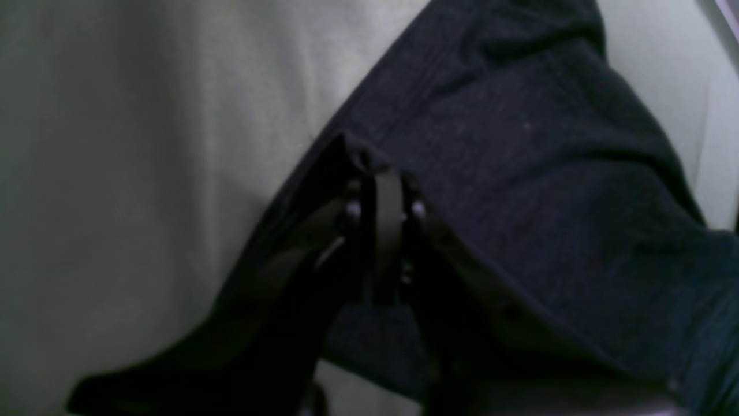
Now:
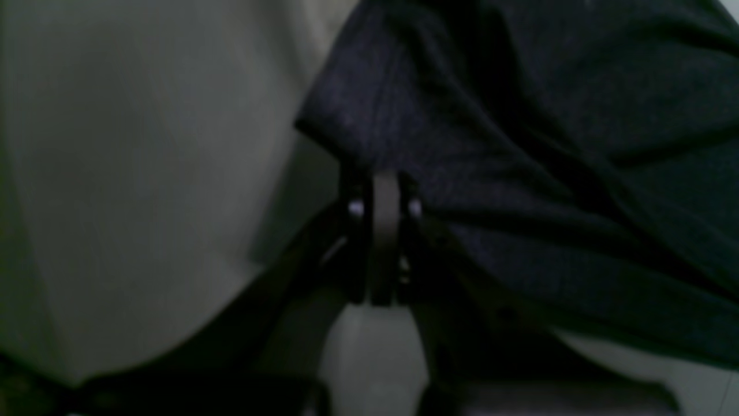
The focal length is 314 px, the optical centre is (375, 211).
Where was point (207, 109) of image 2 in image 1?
[91, 295]
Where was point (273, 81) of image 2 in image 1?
[173, 260]
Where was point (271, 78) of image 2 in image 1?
[171, 256]
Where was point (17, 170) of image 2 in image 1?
out of view
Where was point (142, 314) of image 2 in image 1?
out of view
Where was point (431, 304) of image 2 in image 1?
on the gripper
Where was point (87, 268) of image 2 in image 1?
out of view
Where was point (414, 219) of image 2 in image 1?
on the gripper
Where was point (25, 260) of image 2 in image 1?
out of view
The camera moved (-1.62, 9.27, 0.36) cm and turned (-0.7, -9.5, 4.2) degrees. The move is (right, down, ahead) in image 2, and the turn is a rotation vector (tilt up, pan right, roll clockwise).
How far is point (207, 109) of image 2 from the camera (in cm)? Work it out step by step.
Same point in image 1: (91, 295)
Lens distortion: small
Without the rotation = (91, 295) rotated by (0.7, 9.5, -4.2) degrees = (180, 298)
Parallax in y = 298 − 109 = 189 px
Pixels from centre = 298 − 211 = 87 px
Depth = (focal length × move down − pixels from centre × move ahead) / parallax = (314 × 9.27 − 87 × 0.36) / 189 = (2910.78 − 31.32) / 189 = 2879.46 / 189 = 15.2 cm
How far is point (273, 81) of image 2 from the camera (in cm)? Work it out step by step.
Same point in image 1: (173, 260)
Lens distortion: small
Without the rotation = (173, 260) rotated by (0.7, 9.5, -4.2) degrees = (244, 264)
Parallax in y = 264 − 81 = 183 px
Pixels from centre = 264 − 211 = 53 px
Depth = (focal length × move down − pixels from centre × move ahead) / parallax = (314 × 9.27 − 53 × 0.36) / 183 = (2910.78 − 19.08) / 183 = 2891.7 / 183 = 15.8 cm
